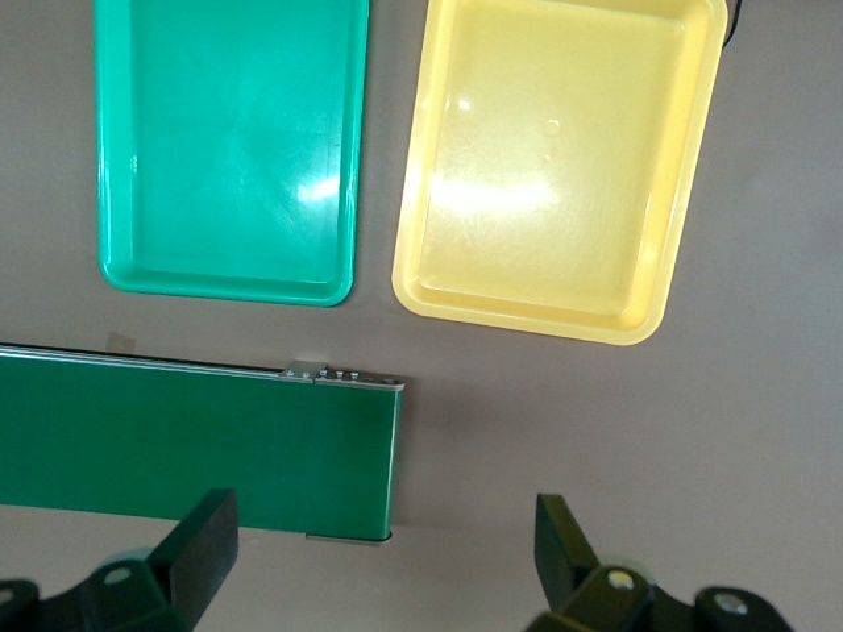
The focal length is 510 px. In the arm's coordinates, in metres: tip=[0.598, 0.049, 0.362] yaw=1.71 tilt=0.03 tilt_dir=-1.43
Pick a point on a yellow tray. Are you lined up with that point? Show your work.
Yellow tray: at (560, 117)
Where the gripper would land: (422, 335)
Error right in the picture ~ 0.137 m
Error up in the picture ~ 0.212 m
Picture right, in the arm's axes = (cos(yaw), sin(yaw)) = (cos(1.71), sin(1.71)) = (-0.139, 0.990)
Picture up, in the arm's axes = (-sin(yaw), cos(yaw)) = (-0.990, -0.139)
Move = error right * picture right + error up * picture up = 0.137 * (-0.139, 0.990) + 0.212 * (-0.990, -0.139) = (-0.229, 0.106) m
New position = tip + move = (0.598, 0.049) + (-0.229, 0.106) = (0.369, 0.155) m
Distance to move = sqrt((-0.229)**2 + 0.106**2) = 0.252 m
Lined up (within 0.02 m)? 0.252 >= 0.02, so no
